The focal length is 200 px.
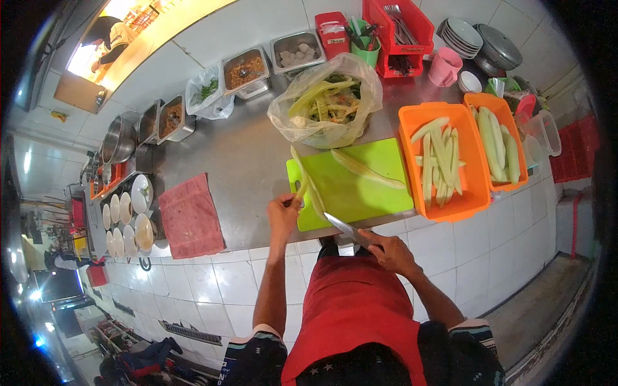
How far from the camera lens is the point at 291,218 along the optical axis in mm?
420

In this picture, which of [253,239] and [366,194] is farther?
[253,239]

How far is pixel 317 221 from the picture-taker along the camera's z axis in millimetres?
536

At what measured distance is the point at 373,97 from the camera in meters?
0.35

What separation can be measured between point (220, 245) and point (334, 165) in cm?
43.8

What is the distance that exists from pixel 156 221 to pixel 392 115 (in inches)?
41.13

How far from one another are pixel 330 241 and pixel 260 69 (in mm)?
1099

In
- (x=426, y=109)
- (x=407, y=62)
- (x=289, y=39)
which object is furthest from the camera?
(x=289, y=39)

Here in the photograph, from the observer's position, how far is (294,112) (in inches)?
18.21

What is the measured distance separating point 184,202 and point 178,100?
41.1 cm

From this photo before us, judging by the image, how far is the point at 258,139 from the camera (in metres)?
0.61

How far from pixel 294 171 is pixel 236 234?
26.5 centimetres

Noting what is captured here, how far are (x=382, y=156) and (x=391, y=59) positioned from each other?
12.56 inches

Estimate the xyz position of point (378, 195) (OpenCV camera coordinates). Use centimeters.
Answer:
(19.4, 0.3, 50.4)

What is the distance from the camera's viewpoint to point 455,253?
1.19 meters

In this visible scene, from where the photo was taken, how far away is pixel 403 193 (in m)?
0.49

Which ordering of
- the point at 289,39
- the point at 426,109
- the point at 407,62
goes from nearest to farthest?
the point at 426,109
the point at 407,62
the point at 289,39

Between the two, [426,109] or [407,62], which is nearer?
[426,109]

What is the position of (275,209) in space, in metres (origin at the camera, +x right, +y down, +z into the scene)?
(-0.064, 0.034, 0.426)

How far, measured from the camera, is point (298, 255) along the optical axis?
1.39 meters

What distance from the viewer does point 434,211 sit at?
18.45 inches

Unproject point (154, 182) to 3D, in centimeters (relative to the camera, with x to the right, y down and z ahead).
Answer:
(-65.4, -5.0, 67.9)
